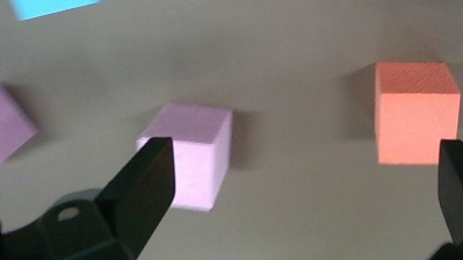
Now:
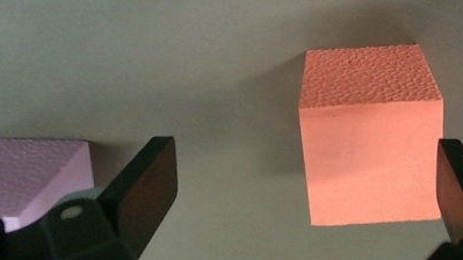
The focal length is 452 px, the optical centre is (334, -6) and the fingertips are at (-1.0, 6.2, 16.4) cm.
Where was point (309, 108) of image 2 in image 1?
[383, 93]
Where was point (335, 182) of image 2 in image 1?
[396, 137]
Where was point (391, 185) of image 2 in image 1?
[427, 141]
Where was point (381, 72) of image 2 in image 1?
[423, 77]
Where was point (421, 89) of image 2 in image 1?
[448, 88]
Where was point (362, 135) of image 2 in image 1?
[414, 110]
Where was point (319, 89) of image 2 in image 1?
[388, 84]
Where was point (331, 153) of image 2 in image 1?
[395, 119]
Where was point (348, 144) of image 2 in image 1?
[405, 115]
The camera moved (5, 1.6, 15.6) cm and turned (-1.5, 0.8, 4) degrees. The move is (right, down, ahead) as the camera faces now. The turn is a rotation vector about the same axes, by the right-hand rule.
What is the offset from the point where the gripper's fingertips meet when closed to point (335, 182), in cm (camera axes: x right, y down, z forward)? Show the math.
In image 1: (396, 137)
Lens distortion: small
Without the rotation = (396, 137) rotated by (1.5, -0.8, -4) degrees = (398, 119)
Parallax in x = 398 - 335 = 63 px
Pixels from centre = 398 - 334 = 64 px
Depth = (focal length × move right - pixels from centre × move ahead) / parallax = (452 × 5 - 64 × 15.6) / 63 = (2260 - 998.4) / 63 = 1261.6 / 63 = 20.0 cm
Right of the camera = (x - centre x) × depth / focal length = (335 - 334) × 20.0 / 452 = 0.0 cm
Down from the camera = (y - centre y) × depth / focal length = (182 - (-6)) × 20.0 / 452 = 8.3 cm
From the fingertips = (right, down, depth) - fingertips = (0.0, 8.3, 20.0) - (-1.0, 6.2, 16.4) = (1.0, 2.1, 3.6) cm
Would closing now pinch that exact spot? no
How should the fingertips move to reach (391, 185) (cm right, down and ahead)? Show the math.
In image 1: (427, 141)
Lens distortion: small
Without the rotation = (427, 141) rotated by (1.5, -0.8, -4) degrees = (429, 121)
Parallax in y = 121 - 185 = -64 px
Pixels from centre = 121 - (-6) = 127 px
Depth = (focal length × move down - pixels from centre × move ahead) / parallax = (452 × 1.6 - 127 × 15.6) / (-64) = (723.2 - 1981.2) / (-64) = -1258 / (-64) = 19.7 cm
Right of the camera = (x - centre x) × depth / focal length = (391 - 334) × 19.7 / 452 = 2.5 cm
Down from the camera = (y - centre y) × depth / focal length = (185 - (-6)) × 19.7 / 452 = 8.3 cm
From the fingertips = (right, down, depth) - fingertips = (2.5, 8.3, 19.7) - (-1.0, 6.2, 16.4) = (3.5, 2.1, 3.3) cm
Would closing now pinch that exact spot? no
